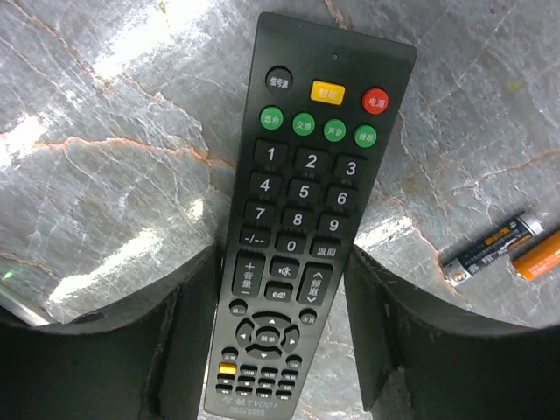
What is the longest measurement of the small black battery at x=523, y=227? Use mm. 42 millimeters.
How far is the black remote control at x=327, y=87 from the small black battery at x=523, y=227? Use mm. 100 millimeters.
